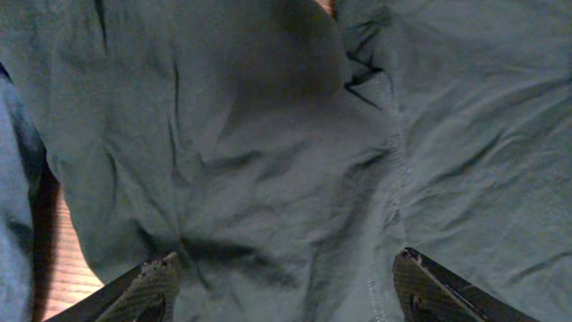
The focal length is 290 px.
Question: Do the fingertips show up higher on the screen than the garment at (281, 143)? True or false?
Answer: False

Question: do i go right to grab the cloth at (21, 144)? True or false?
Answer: False

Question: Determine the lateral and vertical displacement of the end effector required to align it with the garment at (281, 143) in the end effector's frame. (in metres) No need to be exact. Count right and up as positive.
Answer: (-0.01, -0.03)

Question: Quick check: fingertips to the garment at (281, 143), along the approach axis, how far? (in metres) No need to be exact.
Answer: 0.17

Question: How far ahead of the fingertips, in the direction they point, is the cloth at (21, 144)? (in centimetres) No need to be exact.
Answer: 11

